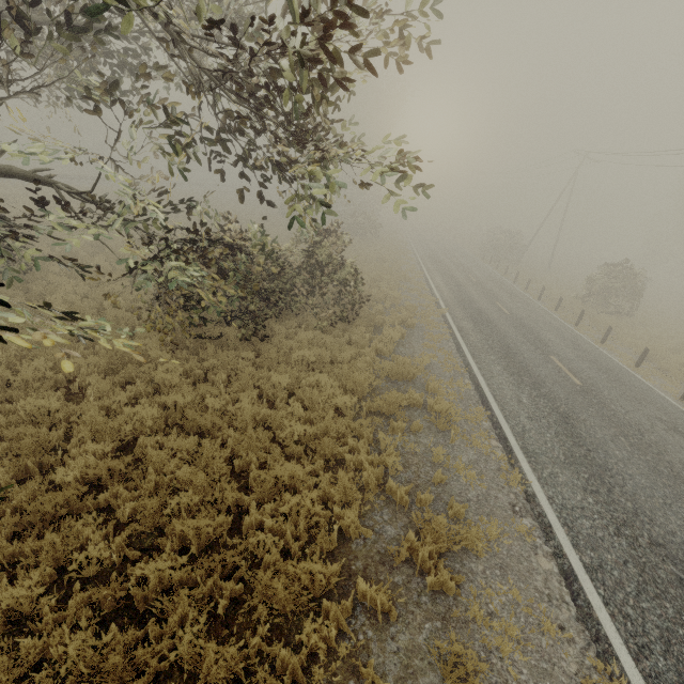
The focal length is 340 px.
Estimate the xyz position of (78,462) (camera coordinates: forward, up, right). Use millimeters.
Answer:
(5559, -1954, -4282)

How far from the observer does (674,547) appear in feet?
20.0

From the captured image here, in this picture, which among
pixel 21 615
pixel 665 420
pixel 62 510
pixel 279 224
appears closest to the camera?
pixel 21 615

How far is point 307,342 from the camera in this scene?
36.9 ft

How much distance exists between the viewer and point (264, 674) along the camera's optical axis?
3.88 meters

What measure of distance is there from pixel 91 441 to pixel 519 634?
729 cm

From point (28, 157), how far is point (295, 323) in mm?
8425

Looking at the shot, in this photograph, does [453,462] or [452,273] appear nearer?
[453,462]

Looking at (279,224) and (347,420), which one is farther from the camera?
(279,224)

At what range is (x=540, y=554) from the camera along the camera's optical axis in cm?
577

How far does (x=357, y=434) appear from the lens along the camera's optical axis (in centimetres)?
771

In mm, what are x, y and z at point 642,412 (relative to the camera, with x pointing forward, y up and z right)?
(10703, -2191, 9415)

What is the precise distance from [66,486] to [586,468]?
10131 millimetres

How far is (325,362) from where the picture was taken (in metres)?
10.5

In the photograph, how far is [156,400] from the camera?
748 centimetres

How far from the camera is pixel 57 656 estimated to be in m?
3.61

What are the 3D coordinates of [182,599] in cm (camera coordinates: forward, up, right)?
(405, -305, -189)

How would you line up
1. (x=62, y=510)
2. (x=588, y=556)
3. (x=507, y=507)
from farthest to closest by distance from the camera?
(x=507, y=507), (x=588, y=556), (x=62, y=510)

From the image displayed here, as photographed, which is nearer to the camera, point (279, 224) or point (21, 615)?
point (21, 615)

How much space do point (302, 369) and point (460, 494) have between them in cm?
529

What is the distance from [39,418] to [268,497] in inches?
183
